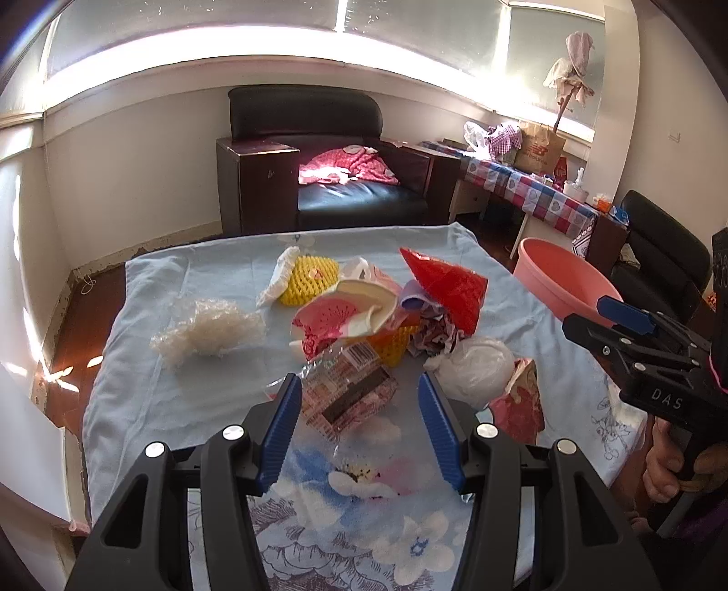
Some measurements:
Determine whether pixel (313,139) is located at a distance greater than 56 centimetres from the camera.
yes
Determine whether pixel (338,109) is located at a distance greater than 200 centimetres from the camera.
no
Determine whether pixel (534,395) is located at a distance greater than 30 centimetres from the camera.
no
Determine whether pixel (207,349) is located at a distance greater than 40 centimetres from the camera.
no
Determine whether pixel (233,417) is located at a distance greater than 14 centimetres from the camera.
yes
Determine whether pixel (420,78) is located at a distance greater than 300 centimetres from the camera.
no
